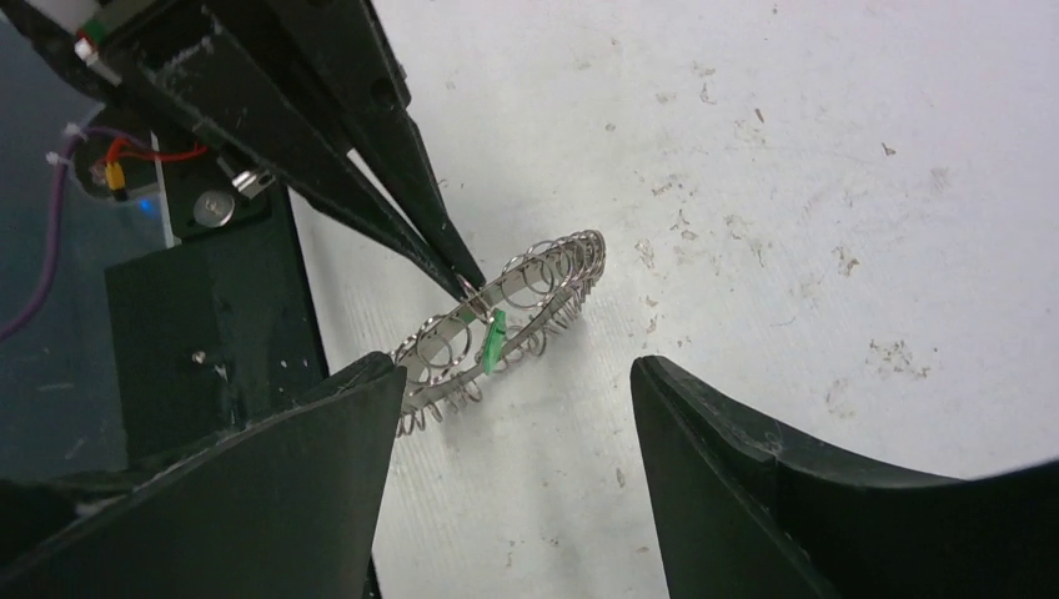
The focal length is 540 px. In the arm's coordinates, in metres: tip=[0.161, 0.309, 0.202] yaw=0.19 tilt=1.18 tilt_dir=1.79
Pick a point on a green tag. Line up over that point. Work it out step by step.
Green tag: pixel (497, 327)
Going straight down, the gripper lands at: (539, 422)
Error right in the picture ≈ -0.013 m
Error up in the picture ≈ 0.029 m
Picture right, in the arm's axes = (cos(yaw), sin(yaw)) = (cos(0.19), sin(0.19)) = (0.982, 0.189)
Picture up, in the arm's axes = (-sin(yaw), cos(yaw)) = (-0.189, 0.982)
Move = error right × picture right + error up × picture up = -0.013 × (0.982, 0.189) + 0.029 × (-0.189, 0.982) = (-0.018, 0.026) m
Goal = tip + move = (0.161, 0.309) + (-0.018, 0.026) = (0.143, 0.335) m
Distance to move = √((-0.018)² + 0.026²) = 0.032 m
Lined up to begin with (within 0.02 m)? 0.032 ≥ 0.02, so no
